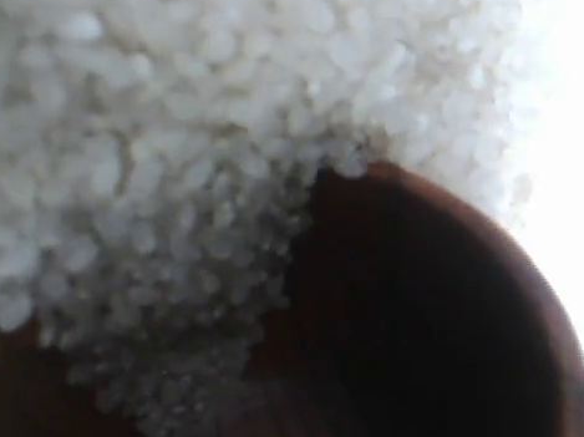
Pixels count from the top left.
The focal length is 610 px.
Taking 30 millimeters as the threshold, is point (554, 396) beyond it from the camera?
Yes.
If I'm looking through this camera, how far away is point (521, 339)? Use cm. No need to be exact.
It's roughly 8 centimeters from the lens.
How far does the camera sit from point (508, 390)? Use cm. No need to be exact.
I'd estimate 8 centimeters.
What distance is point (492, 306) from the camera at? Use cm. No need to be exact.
It's about 9 centimeters away.
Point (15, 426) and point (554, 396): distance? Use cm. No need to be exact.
~6 centimeters
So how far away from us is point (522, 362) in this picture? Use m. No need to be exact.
It's 0.08 meters away.
